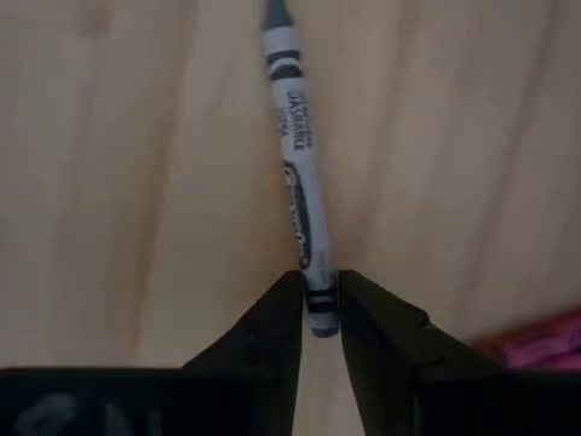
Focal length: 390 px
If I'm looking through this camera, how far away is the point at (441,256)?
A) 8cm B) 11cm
B) 11cm

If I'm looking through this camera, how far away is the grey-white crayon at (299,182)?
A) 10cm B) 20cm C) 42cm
A) 10cm

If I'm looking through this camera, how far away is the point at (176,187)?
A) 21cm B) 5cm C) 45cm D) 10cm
D) 10cm

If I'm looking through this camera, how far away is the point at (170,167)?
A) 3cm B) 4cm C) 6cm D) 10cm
D) 10cm

